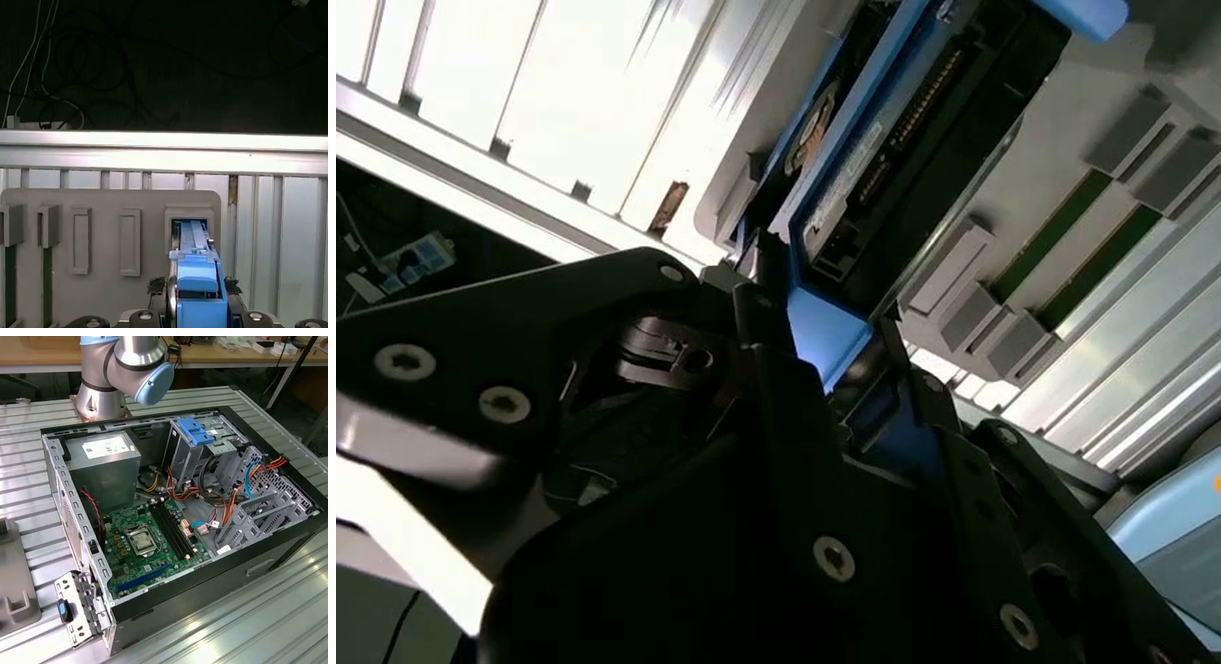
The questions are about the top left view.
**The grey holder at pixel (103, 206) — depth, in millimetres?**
I'd estimate 280 millimetres.

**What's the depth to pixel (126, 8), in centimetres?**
Somewhere near 113.5 centimetres.

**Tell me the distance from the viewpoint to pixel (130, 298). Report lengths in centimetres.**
Its depth is about 27.7 centimetres.

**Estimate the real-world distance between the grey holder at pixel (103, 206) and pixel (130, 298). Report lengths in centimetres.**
About 8.7 centimetres, straight-line.

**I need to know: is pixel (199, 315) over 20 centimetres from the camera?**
no

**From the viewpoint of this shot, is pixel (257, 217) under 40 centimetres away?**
yes

